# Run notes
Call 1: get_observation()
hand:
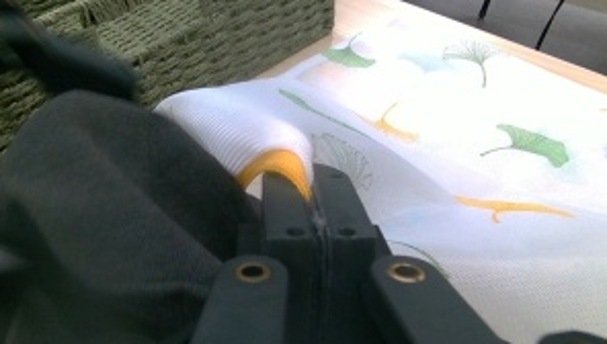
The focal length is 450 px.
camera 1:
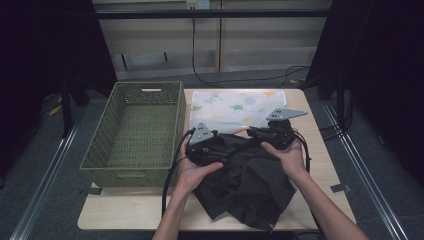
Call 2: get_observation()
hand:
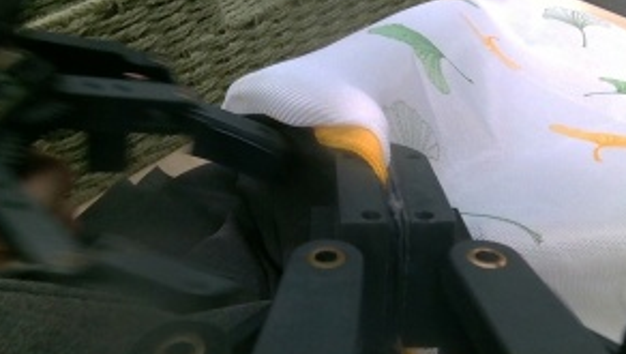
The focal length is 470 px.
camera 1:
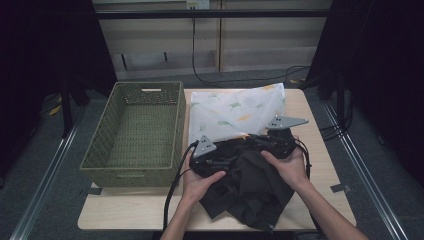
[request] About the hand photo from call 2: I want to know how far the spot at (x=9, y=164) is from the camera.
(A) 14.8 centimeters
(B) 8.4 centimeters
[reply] (A) 14.8 centimeters
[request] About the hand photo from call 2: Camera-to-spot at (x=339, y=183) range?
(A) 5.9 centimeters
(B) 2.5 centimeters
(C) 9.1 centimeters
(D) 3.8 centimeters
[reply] (C) 9.1 centimeters
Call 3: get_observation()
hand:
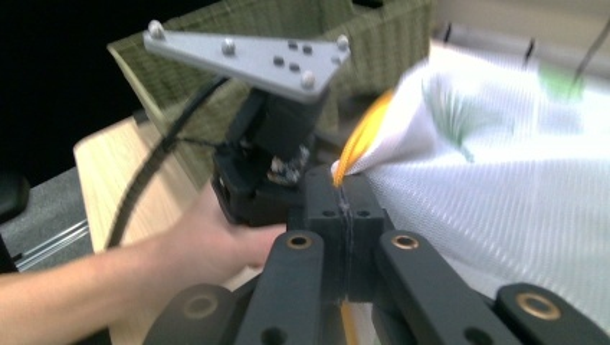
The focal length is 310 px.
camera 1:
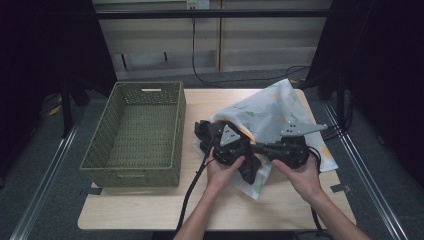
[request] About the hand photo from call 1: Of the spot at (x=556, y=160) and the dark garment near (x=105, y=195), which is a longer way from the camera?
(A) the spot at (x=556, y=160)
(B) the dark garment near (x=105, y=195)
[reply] (A) the spot at (x=556, y=160)
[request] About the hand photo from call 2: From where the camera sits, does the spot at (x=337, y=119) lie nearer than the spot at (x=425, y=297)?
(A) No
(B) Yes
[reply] (A) No
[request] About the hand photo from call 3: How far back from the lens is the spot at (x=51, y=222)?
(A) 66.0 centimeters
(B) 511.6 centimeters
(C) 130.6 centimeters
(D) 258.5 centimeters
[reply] (C) 130.6 centimeters
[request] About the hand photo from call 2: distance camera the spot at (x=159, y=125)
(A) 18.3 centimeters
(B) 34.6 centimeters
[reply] (A) 18.3 centimeters
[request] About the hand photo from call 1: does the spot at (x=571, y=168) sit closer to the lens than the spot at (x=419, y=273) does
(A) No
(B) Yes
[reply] (A) No
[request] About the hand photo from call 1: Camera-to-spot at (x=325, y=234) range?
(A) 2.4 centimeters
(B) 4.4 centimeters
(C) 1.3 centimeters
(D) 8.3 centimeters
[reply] (D) 8.3 centimeters
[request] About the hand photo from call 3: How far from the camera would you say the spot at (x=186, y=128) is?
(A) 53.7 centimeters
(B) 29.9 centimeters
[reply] (B) 29.9 centimeters
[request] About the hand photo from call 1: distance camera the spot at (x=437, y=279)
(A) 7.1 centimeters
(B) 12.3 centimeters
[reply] (A) 7.1 centimeters
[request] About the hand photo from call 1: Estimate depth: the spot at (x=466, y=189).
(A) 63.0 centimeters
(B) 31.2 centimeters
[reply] (B) 31.2 centimeters
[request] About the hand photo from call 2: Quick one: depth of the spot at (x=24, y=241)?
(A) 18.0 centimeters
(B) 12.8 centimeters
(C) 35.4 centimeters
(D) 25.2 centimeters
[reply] (B) 12.8 centimeters
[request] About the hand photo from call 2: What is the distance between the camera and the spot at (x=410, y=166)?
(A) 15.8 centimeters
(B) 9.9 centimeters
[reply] (B) 9.9 centimeters
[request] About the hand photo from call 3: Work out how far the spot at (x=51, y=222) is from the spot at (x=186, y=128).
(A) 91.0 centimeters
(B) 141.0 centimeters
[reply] (B) 141.0 centimeters
